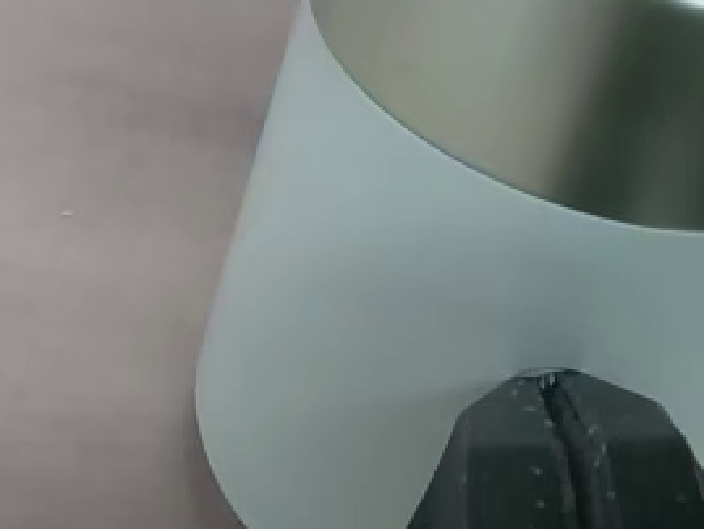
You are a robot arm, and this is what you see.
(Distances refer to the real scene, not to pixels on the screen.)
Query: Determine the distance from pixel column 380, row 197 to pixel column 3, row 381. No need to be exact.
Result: 3in
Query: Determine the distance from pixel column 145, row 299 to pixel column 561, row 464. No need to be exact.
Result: 4in
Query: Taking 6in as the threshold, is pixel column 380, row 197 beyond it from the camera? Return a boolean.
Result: false
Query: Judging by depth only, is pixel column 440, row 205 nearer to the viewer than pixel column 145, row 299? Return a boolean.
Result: true
